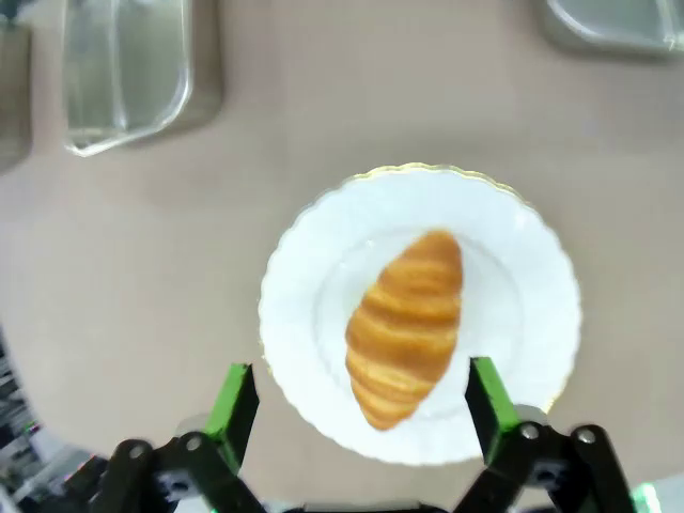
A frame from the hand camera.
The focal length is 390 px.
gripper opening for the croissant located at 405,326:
6.6 cm
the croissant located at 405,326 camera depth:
21.7 cm
